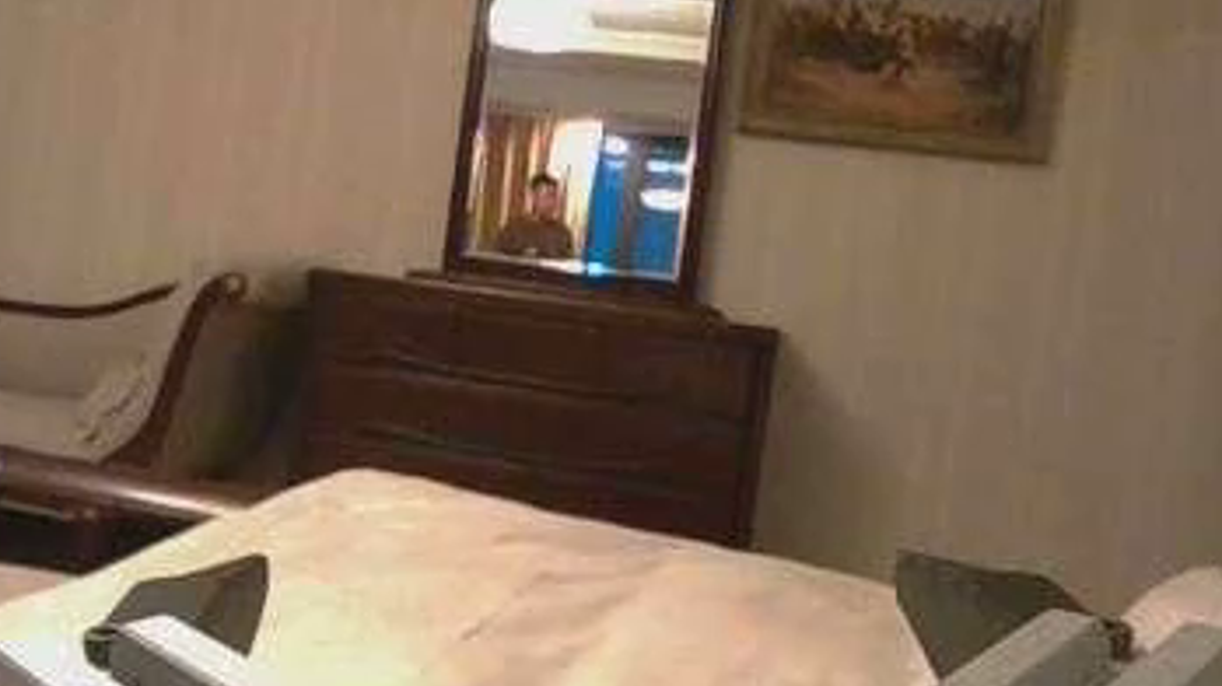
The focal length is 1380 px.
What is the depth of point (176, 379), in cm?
315.8
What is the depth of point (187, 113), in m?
3.889
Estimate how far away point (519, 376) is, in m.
3.234
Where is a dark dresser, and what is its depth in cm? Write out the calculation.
Position in the image: (593, 407)
Endpoints: (308, 361), (761, 436)
Size in pixels = √((761 − 308)² + (436 − 361)²) = 459 px
Real size ≈ 108.5 cm
Distance = focal length × real size ÷ size in pixels = 1380 × 108.5 ÷ 459 = 326.2 cm
